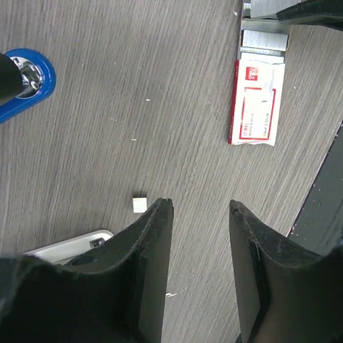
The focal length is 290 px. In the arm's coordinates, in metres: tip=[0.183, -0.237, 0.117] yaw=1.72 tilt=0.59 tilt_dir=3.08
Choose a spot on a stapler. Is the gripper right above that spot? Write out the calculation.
Stapler: at (5, 112)
Where the gripper would land: (183, 156)
Gap right in the image ~ -0.130 m
Gap up in the image ~ 0.042 m
Image right, in the arm's axes = (cos(yaw), sin(yaw)) = (cos(1.72), sin(1.72)) = (-0.149, 0.989)
Image up, in the arm's axes = (-sin(yaw), cos(yaw)) = (-0.989, -0.149)
Move = gap right * image right + gap up * image up = -0.130 * (-0.149, 0.989) + 0.042 * (-0.989, -0.149) = (-0.022, -0.135) m
Goal = tip + move = (0.183, -0.237) + (-0.022, -0.135) = (0.161, -0.372) m
Length of the move = sqrt((-0.022)**2 + (-0.135)**2) = 0.137 m
Lined up (within 0.02 m)? 0.137 >= 0.02, so no
